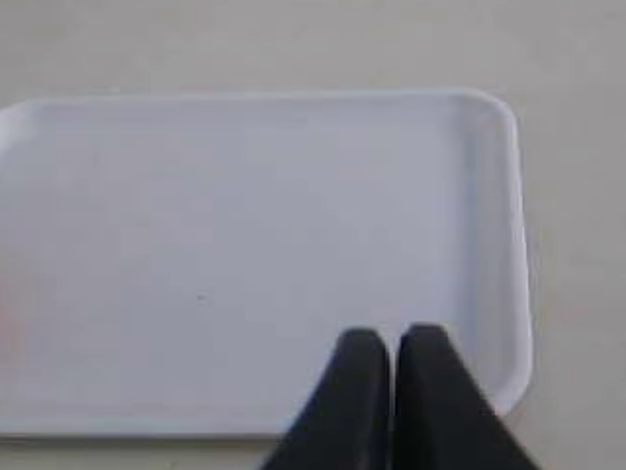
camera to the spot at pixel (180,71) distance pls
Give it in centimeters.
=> Around 51.2 cm.
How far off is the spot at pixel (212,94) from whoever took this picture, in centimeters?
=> Around 47.9 cm.
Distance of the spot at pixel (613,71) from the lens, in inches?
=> Around 18.1 in.
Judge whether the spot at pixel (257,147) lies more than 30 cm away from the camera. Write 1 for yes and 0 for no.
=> 1
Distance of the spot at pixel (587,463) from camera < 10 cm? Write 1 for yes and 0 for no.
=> 0
